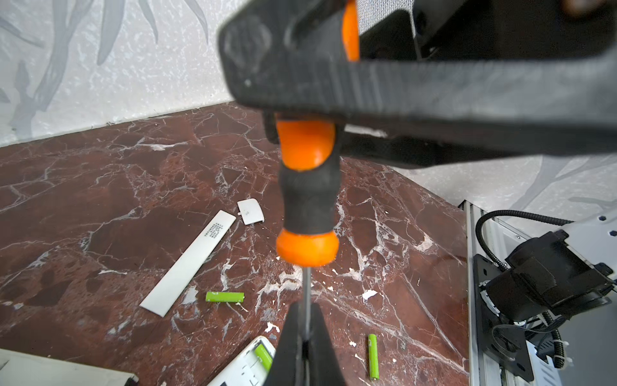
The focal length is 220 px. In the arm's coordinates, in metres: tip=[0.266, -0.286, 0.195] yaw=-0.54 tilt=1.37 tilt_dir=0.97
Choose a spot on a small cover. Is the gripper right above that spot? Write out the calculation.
Small cover: pixel (250, 211)
Spot straight below the gripper: (305, 317)
Offset right in the picture ≈ -0.049 m
Offset up in the picture ≈ 0.227 m
Picture right, in the arm's axes = (cos(yaw), sin(yaw)) = (cos(-0.54), sin(-0.54)) = (0.858, -0.514)
Picture up, in the arm's axes = (-sin(yaw), cos(yaw)) = (0.514, 0.858)
Move = offset right · picture right + offset up · picture up = -0.049 · (0.858, -0.514) + 0.227 · (0.514, 0.858) = (0.075, 0.220) m
Target = tip + move = (0.266, -0.286) + (0.075, 0.220) = (0.341, -0.066) m
Distance to move = √(0.075² + 0.220²) = 0.232 m
Lined up (within 0.02 m)? 0.232 ≥ 0.02, so no
